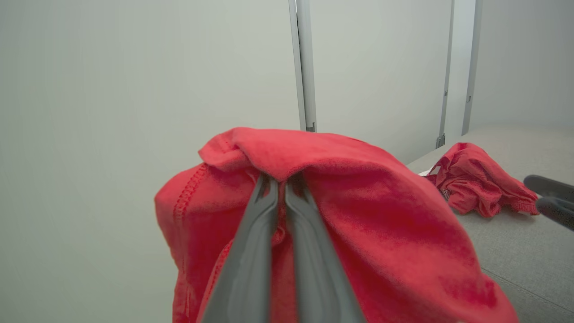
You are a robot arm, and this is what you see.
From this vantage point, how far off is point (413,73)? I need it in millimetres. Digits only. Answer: 1120
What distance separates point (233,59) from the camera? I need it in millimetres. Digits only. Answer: 564
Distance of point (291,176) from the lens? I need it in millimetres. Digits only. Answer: 89
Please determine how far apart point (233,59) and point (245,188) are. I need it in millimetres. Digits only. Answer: 545
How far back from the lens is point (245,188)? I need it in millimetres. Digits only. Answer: 100
